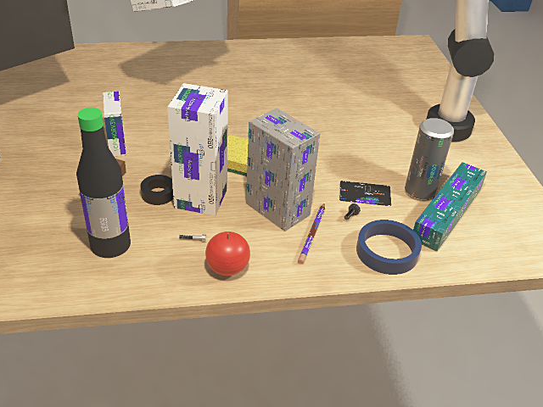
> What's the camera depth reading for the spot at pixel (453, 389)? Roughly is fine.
167 cm.
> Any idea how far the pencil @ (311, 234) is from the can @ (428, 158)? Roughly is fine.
22 cm.
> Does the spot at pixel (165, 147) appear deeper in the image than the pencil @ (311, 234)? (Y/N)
Y.
